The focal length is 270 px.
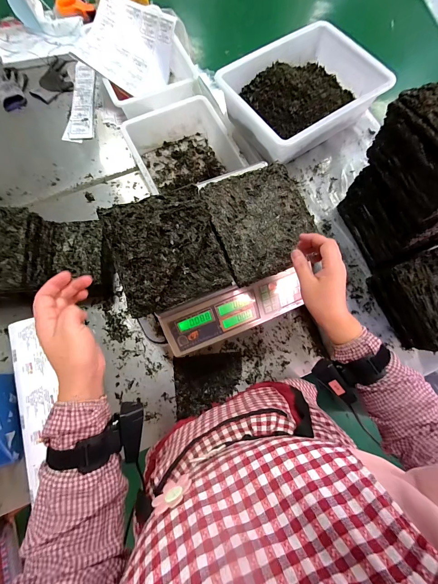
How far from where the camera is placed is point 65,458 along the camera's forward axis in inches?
11.65

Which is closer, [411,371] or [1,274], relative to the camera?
[411,371]

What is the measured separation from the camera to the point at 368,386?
374 mm

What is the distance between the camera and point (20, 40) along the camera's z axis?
96.1 cm

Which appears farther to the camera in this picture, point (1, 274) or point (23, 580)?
point (1, 274)

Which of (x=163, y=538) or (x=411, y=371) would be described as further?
(x=411, y=371)

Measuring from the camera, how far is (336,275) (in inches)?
14.99

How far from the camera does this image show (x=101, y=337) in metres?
0.718

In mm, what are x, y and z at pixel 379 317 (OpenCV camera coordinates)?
(366, 57, 605)

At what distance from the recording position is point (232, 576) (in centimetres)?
18.1

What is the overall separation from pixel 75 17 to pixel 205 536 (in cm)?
152.3

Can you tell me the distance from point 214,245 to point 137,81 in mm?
801

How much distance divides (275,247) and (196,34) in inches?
98.88

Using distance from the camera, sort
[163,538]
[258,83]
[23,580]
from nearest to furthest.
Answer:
[163,538] → [23,580] → [258,83]

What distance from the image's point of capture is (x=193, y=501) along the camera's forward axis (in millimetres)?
237

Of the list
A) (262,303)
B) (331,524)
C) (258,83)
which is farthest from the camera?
(258,83)

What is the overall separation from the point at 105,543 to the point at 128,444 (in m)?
0.095

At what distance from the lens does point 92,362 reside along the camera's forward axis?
316 mm

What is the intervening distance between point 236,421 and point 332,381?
6.02 inches

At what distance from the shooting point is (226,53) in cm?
187.6

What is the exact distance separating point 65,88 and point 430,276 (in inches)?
49.71

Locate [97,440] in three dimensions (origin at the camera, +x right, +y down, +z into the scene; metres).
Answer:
(-0.142, 0.174, 0.312)

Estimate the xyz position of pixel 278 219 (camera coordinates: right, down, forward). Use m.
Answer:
(0.110, -0.134, 0.492)
